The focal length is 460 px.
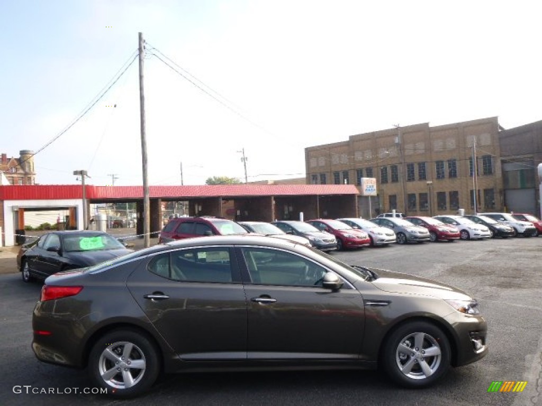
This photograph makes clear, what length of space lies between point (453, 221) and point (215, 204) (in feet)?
60.2

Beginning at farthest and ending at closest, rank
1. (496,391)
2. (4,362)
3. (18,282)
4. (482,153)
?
(482,153), (18,282), (4,362), (496,391)

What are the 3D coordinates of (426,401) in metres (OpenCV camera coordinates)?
(1.42, 1.81, 4.19)

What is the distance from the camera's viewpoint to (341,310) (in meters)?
4.44

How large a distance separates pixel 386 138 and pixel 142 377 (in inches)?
2264

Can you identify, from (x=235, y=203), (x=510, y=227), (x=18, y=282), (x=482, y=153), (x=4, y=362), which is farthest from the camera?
(x=482, y=153)

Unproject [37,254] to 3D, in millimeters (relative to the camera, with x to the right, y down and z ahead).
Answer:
(-5776, 1262, 11391)

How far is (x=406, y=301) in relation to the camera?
4.52 m

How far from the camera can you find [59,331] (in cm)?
444

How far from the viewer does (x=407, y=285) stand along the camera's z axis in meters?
4.76

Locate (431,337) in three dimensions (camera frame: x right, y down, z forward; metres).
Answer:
(1.57, 1.31, 4.52)

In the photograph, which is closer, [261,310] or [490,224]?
[261,310]

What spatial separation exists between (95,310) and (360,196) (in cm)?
4406

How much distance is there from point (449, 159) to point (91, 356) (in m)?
54.6

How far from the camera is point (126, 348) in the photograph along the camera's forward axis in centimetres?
439

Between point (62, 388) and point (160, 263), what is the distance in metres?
1.61

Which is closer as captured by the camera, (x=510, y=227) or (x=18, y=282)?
(x=18, y=282)

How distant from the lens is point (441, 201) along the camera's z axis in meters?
54.1

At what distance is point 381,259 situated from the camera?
15.9 metres

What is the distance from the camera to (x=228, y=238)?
197 inches

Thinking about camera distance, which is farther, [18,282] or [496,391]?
[18,282]

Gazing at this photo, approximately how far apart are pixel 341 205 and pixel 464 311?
133 ft

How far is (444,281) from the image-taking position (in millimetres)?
10984
